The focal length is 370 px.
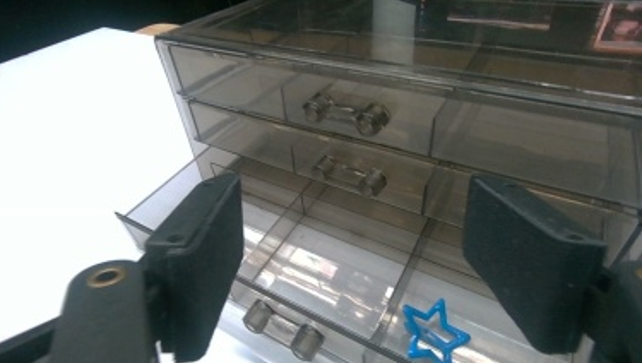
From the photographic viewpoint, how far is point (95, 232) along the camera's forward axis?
231 mm

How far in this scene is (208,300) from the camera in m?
0.071

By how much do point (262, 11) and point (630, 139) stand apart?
0.689 ft

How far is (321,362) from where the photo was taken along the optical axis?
6.34 inches

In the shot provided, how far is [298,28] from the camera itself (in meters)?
0.274

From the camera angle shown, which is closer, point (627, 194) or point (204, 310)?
point (204, 310)

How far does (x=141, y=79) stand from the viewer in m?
0.418

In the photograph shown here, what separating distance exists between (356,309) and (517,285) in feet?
0.352

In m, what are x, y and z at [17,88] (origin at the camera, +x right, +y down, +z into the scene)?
(-0.351, -0.108, 0.417)

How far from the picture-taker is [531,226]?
0.247 feet

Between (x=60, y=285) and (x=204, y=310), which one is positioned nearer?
(x=204, y=310)

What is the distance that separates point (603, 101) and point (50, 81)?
0.524 m

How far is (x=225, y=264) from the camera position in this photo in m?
0.082

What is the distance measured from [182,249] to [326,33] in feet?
0.780

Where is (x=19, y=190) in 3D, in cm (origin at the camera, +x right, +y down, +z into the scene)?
(-22.4, 0.7, 27.0)

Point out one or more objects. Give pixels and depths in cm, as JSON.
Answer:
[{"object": "bottom drawer", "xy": [327, 278], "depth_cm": 19.3}, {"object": "blue star", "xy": [433, 334], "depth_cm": 16.1}, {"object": "drawer knob", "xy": [281, 329], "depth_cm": 15.7}]

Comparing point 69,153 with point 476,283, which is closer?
point 476,283

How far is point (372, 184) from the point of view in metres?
0.167
